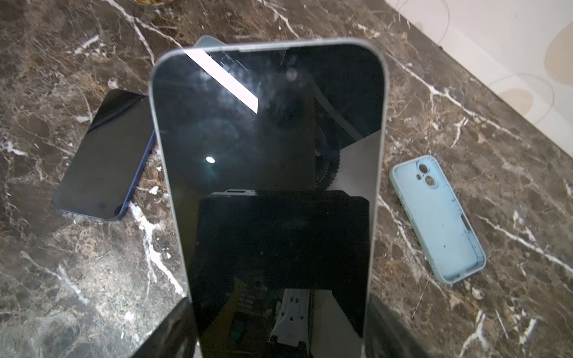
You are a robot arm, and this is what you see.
farther object (the blue-edged phone at column 103, row 155 | the silver-edged phone at column 265, row 142) = blue-edged phone
distance the blue-edged phone at column 103, row 155 to the silver-edged phone at column 265, row 142 (millimeters) = 264
point column 486, row 236 to point column 293, row 2 dist (millimeters) = 455
point column 442, row 149 observed depth (millimeters) = 340
depth offset point column 91, row 23 relative to point column 173, row 328 (millimeters) = 229
deeper object, point column 96, row 34 vs point column 293, row 2 = point column 293, row 2
closer to camera (point column 486, row 236 vs point column 94, row 142) = point column 94, row 142
point column 91, row 23 ↔ point column 96, row 34 distance (millimeters) = 20
